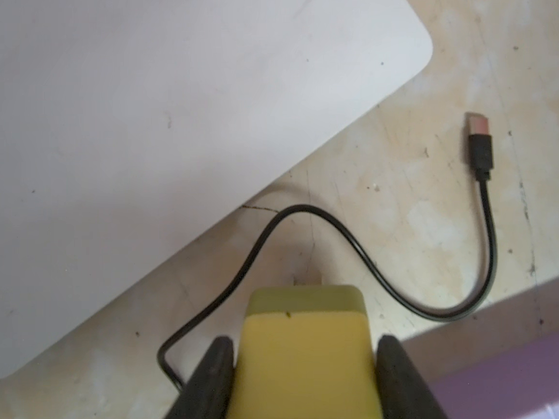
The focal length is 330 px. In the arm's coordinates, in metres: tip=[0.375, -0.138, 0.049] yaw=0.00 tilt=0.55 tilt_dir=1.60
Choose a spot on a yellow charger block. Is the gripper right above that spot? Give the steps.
Yellow charger block: at (303, 408)
Going straight down, the gripper lands at: (301, 354)
Gap right in the image: about 0.000 m
Gap up in the image: about -0.005 m
Image right, in the arm's axes = (cos(yaw), sin(yaw)) = (cos(0.00), sin(0.00)) = (1.000, 0.000)
Image up, in the arm's axes = (-sin(yaw), cos(yaw)) = (0.000, 1.000)
Move = gap right * image right + gap up * image up = 0.000 * (1.000, 0.000) + (-0.005) * (0.000, 1.000) = (0.000, -0.005) m
Goal = tip + move = (0.375, -0.138) + (0.000, -0.005) = (0.375, -0.143) m
Length of the move = sqrt(0.000^2 + (-0.005)^2) = 0.005 m
Lined up (within 0.02 m)? 0.005 < 0.02, so yes
